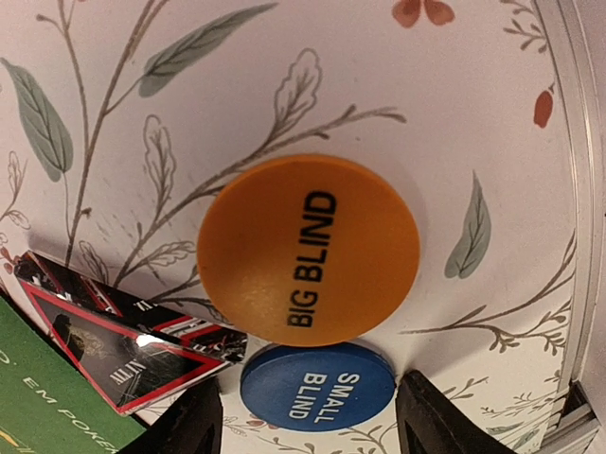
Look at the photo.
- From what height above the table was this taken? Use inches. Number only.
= 2.3
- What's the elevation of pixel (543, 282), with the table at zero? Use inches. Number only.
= 0.0
